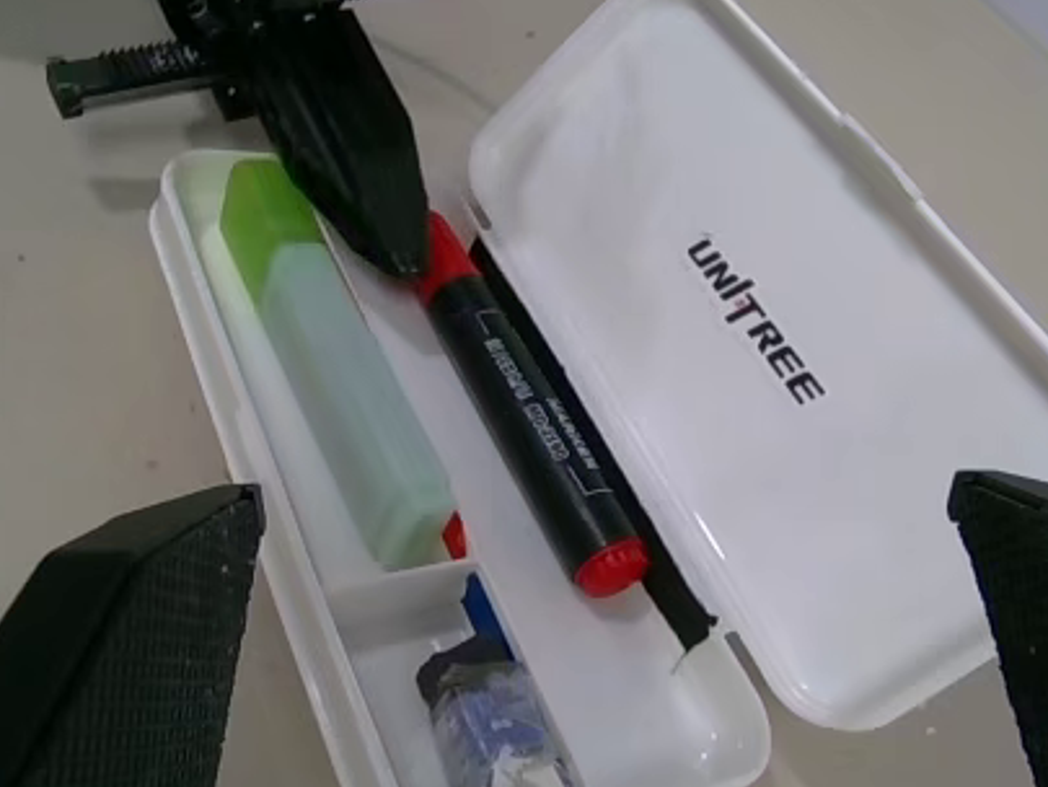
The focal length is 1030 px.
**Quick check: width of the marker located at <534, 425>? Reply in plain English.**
Around 0.7in, I'd say.

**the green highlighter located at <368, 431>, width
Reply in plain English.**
0.9in wide.

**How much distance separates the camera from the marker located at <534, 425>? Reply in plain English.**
Its depth is about 9.5in.

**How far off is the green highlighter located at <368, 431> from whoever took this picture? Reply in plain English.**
8.7in, roughly.

